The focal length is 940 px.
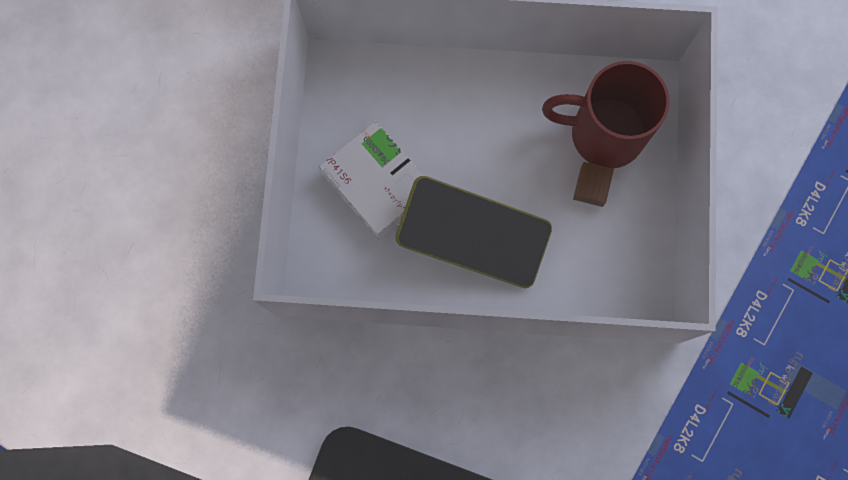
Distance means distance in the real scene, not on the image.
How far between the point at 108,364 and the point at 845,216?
4.517 feet

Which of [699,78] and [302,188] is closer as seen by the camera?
[699,78]

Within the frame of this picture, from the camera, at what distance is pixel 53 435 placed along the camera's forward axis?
911 mm

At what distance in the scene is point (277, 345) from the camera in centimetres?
92.5

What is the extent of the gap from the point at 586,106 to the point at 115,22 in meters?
0.507

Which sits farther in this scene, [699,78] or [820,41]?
[820,41]

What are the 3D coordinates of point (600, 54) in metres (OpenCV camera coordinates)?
(0.184, -0.193, 0.974)

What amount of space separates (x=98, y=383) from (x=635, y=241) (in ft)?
1.807

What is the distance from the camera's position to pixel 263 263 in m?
0.820

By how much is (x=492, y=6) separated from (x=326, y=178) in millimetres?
236

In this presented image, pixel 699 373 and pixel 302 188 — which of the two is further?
pixel 699 373

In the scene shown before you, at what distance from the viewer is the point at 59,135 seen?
3.185 ft

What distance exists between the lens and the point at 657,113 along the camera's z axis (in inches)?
35.34

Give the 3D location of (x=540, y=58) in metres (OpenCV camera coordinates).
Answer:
(0.122, -0.190, 0.979)

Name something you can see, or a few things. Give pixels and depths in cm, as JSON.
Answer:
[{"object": "block", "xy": [593, 184], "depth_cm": 93.1}, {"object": "box", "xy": [372, 178], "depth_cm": 92.6}]

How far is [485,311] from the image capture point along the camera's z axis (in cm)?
80.9

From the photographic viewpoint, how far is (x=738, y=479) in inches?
64.93

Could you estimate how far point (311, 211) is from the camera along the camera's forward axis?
0.949m
